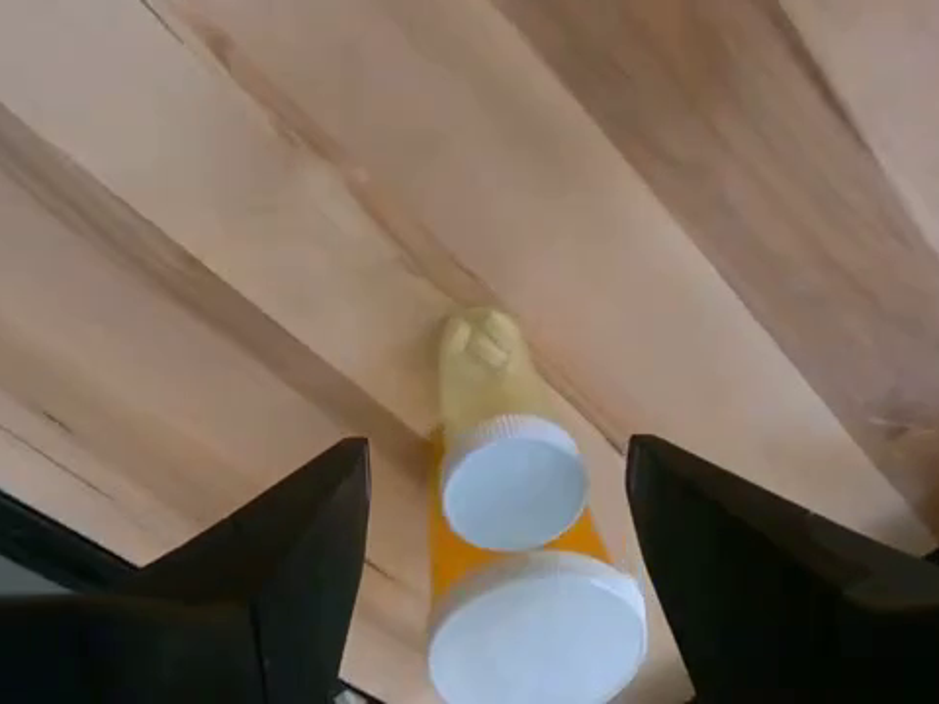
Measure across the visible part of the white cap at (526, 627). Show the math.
Actual size ≈ 4.1 cm
Opposite edges: (431, 627), (646, 627)
Apparent size = 646 - 431 = 215 px
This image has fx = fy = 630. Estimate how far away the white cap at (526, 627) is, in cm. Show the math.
Distance from the camera = focal length · actual size / apparent size = 630 · 4.1 / 215 = 12.0 cm
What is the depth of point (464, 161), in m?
0.14
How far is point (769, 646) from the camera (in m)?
0.07
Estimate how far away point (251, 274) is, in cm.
15.5
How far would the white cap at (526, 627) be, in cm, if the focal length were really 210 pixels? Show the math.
Distance from the camera = focal length · actual size / apparent size = 210 · 4.1 / 215 = 4.0 cm
